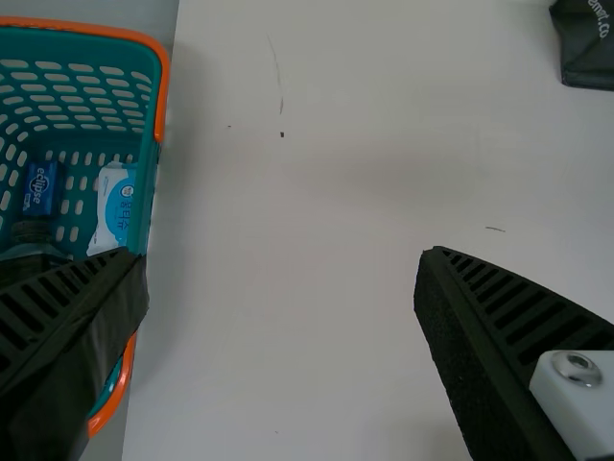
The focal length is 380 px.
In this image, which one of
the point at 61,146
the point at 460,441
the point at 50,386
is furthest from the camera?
the point at 61,146

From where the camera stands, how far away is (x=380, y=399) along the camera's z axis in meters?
0.354

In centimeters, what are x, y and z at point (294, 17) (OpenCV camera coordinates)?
(-1.6, -25.5, 46.0)

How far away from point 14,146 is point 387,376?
535 mm

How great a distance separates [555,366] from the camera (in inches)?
2.50

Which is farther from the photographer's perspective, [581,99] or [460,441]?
[581,99]

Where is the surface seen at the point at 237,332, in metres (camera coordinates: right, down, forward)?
(-0.066, 0.103, 0.356)

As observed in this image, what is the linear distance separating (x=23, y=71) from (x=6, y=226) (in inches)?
7.47

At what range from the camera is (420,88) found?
0.452 m

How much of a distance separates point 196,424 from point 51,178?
37.8 cm

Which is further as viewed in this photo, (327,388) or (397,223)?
(397,223)

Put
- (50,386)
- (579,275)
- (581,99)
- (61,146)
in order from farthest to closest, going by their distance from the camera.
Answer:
(61,146), (581,99), (579,275), (50,386)

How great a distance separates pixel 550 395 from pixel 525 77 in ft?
1.713

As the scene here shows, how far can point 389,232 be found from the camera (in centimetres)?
39.9

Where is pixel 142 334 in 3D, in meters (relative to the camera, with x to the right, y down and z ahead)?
(-0.153, 0.103, 0.347)

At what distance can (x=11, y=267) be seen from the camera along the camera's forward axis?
1.361 feet

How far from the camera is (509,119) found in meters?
0.454

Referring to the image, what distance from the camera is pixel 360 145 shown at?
0.423 m

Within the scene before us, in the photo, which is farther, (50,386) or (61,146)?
(61,146)

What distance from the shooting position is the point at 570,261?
41.3 cm

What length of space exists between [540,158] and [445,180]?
127 millimetres

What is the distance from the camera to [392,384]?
35.9cm

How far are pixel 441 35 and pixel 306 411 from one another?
47.0 centimetres
